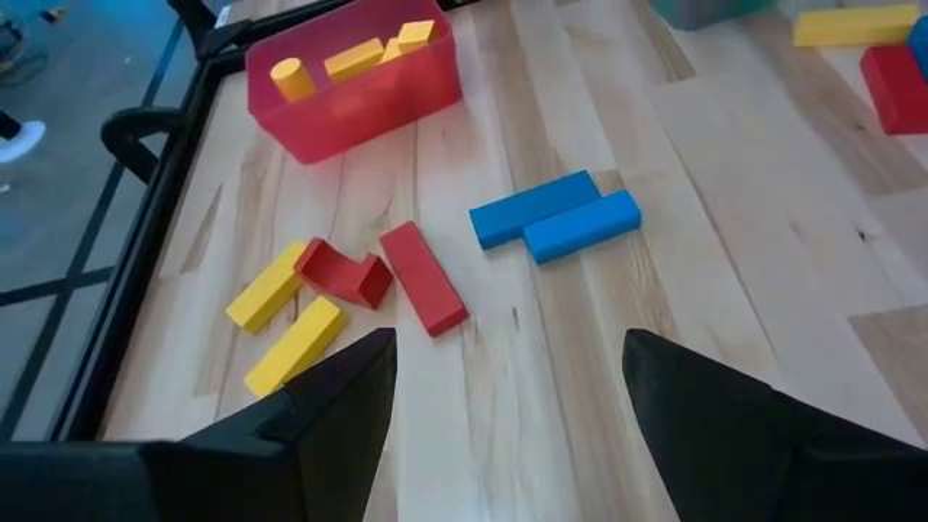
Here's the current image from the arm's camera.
Looking down the gripper's axis, the fingertips are behind the red block seen at <429, 292> by 19.4 centimetres.
The gap between the jaw tips and the yellow oblong block seen at <297, 350> is about 24.1 centimetres.
Seen from the wrist camera, the red block seen at <429, 292> is offset from the fingertips by 3.7 centimetres to the left.
The long blue oblong block seen at <572, 231> sits 31.4 centimetres from the camera.
The left/right gap between the gripper fingers and the long blue oblong block seen at <572, 231> measures 5.8 centimetres to the right.
